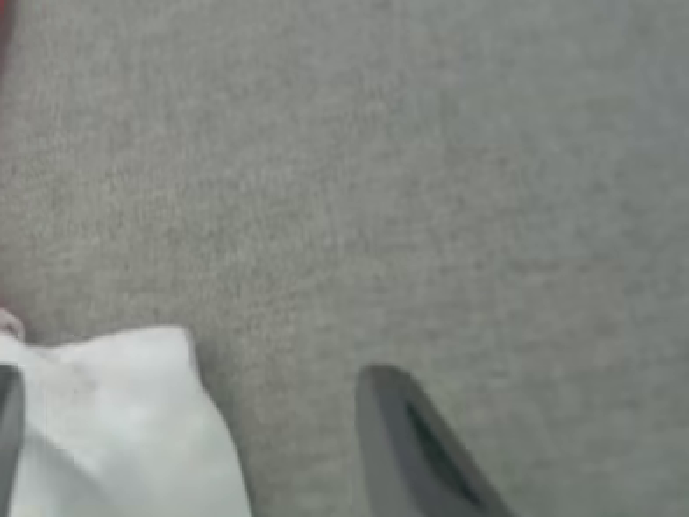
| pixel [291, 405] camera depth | 15.1 cm |
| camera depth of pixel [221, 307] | 16.2 cm |
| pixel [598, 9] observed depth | 18.6 cm |
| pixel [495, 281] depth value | 15.8 cm |
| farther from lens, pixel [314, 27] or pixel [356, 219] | Pixel [314, 27] |
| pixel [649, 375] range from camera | 14.7 cm |
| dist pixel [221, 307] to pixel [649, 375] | 7.4 cm |
